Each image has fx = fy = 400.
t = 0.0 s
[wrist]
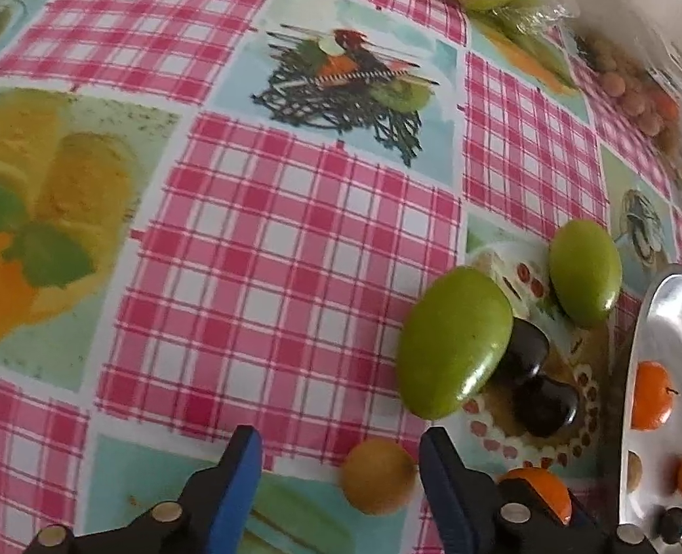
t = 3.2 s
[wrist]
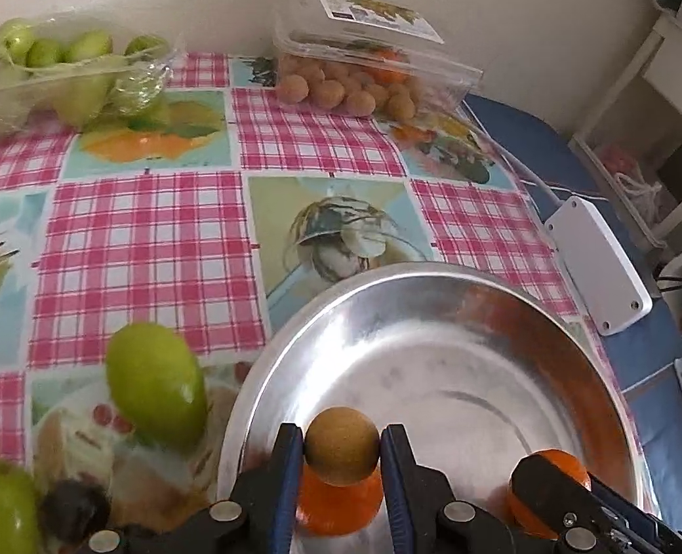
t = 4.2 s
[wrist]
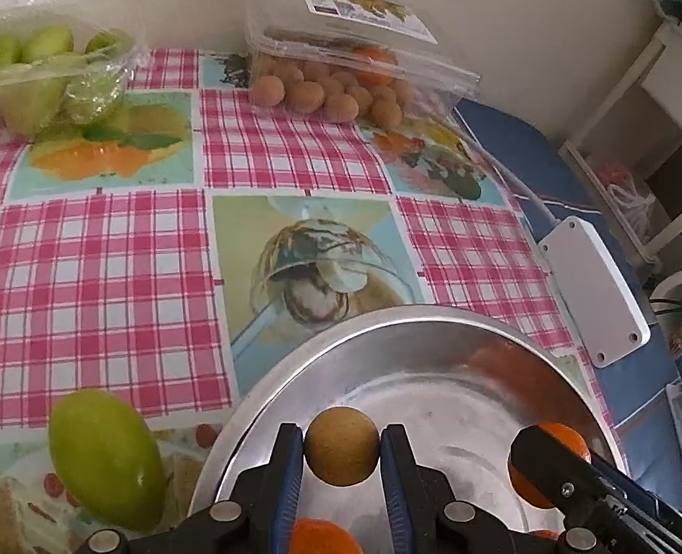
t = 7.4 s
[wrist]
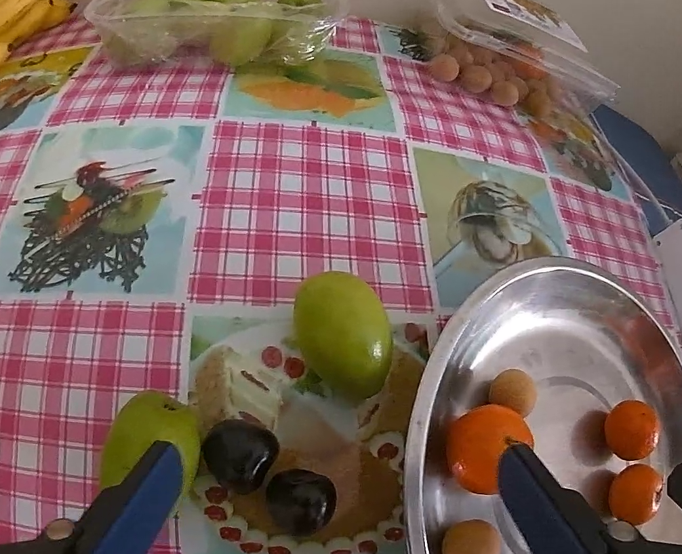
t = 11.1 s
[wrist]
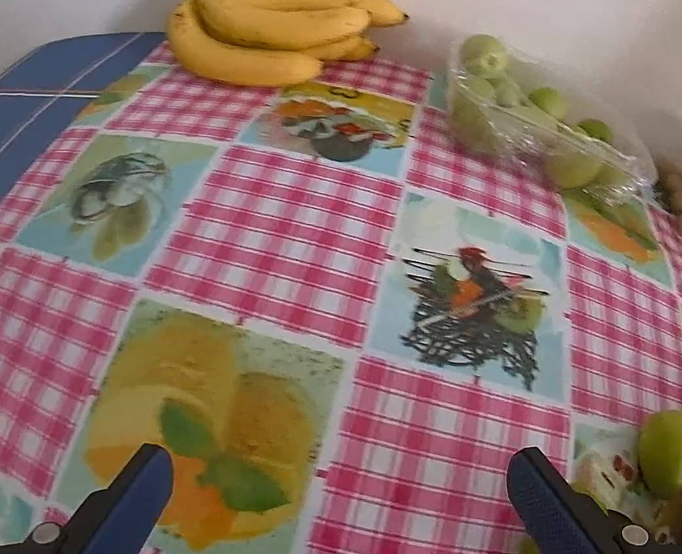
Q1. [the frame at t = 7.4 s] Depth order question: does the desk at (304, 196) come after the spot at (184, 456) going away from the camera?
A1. Yes

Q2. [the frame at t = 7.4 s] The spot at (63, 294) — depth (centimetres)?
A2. 16.3 cm

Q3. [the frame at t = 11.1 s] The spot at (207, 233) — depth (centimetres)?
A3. 22.6 cm

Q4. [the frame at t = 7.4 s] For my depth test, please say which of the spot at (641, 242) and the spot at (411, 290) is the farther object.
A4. The spot at (641, 242)

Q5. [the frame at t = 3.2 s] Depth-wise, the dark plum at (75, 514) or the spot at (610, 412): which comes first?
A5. The dark plum at (75, 514)

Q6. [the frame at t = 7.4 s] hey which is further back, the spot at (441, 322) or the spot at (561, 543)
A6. The spot at (441, 322)

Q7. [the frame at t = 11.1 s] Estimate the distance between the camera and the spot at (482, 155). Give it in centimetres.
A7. 29.5 cm

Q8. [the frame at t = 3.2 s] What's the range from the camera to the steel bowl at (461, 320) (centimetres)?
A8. 22.3 cm

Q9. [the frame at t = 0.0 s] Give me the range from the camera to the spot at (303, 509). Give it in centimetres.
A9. 12.0 cm

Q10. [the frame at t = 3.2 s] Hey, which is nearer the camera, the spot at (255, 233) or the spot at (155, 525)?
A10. The spot at (155, 525)

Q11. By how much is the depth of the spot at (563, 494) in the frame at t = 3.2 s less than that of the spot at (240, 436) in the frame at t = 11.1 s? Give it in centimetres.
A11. 5.5 cm

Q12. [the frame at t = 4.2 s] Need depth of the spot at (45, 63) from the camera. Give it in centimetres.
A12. 16.6 cm

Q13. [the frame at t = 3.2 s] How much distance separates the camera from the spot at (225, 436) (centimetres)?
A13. 13.2 cm

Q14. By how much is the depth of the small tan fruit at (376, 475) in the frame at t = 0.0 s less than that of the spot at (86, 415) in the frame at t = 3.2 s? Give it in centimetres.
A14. 3.1 cm

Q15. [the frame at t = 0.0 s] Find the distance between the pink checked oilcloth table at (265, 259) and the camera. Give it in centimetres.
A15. 14.3 cm

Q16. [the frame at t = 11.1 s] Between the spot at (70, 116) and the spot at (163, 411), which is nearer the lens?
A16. The spot at (163, 411)

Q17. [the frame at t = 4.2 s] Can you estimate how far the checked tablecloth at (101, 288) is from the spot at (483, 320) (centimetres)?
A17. 18.6 cm

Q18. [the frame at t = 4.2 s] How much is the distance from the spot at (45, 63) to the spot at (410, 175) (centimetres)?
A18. 26.1 cm

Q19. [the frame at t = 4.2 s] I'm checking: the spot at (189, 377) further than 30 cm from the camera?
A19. No

